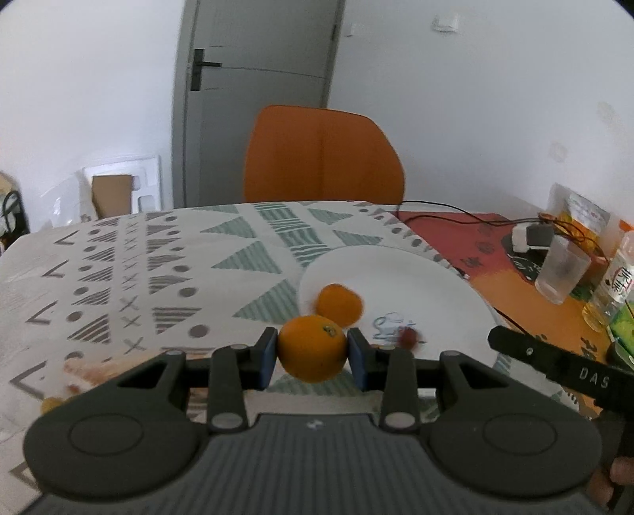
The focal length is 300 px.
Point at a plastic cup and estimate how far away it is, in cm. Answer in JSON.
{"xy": [566, 263], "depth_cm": 35.9}
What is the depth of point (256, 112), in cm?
145.3
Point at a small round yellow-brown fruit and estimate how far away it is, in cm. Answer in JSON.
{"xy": [311, 344], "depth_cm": 13.0}
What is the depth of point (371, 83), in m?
1.211
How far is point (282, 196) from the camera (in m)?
0.699
